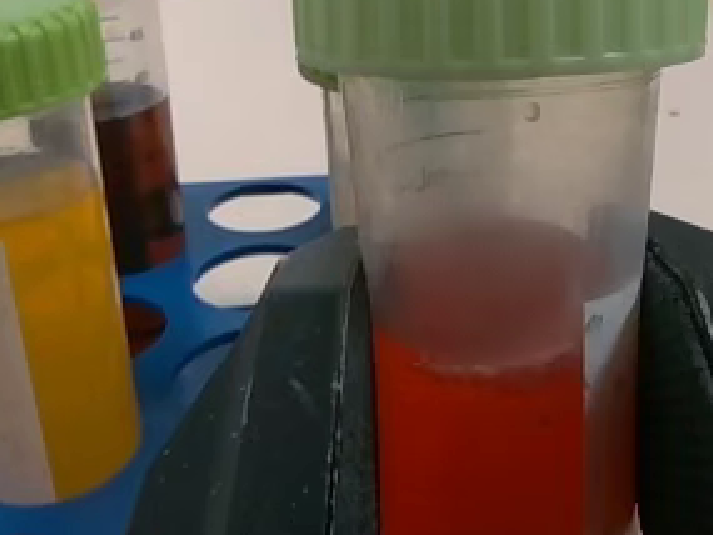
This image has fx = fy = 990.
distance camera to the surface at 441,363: 8.1 centimetres
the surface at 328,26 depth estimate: 7.4 centimetres
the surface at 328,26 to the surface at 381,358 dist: 2.8 centimetres
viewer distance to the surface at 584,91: 7.1 centimetres
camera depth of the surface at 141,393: 17.8 centimetres
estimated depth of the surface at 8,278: 14.0 centimetres
